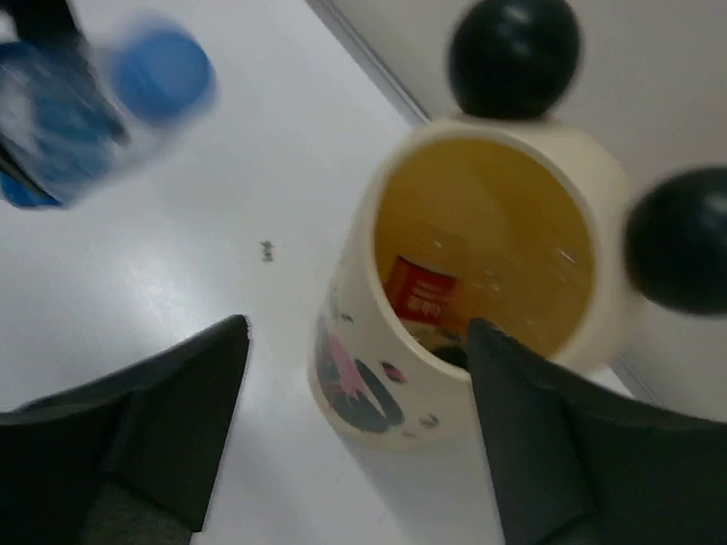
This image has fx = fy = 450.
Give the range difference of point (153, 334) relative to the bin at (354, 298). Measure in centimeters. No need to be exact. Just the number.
17
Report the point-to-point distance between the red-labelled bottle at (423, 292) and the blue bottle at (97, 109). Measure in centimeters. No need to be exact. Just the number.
29
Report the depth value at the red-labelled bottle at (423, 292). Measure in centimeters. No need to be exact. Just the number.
41
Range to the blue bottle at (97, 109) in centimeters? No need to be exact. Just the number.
20
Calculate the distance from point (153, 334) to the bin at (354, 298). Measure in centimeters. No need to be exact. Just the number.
29
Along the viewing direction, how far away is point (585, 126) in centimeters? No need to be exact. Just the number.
53
